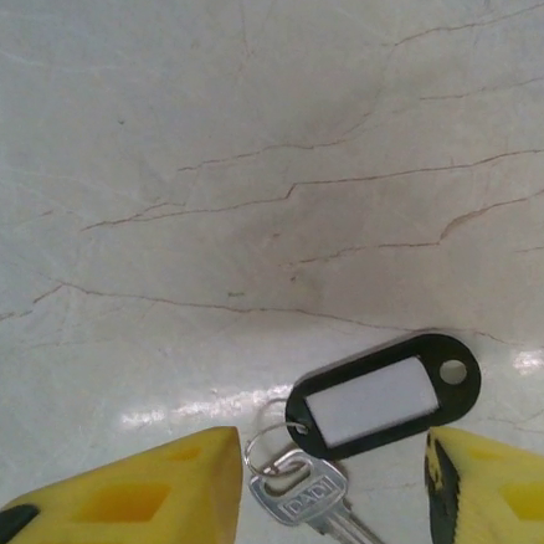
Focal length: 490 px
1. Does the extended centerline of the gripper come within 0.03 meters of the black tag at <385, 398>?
yep
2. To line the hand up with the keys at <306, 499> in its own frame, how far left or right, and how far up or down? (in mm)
left 7 millimeters, down 41 millimeters
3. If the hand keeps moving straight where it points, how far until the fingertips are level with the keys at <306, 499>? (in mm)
22 millimeters
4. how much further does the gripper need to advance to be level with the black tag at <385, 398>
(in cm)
2.6 centimeters
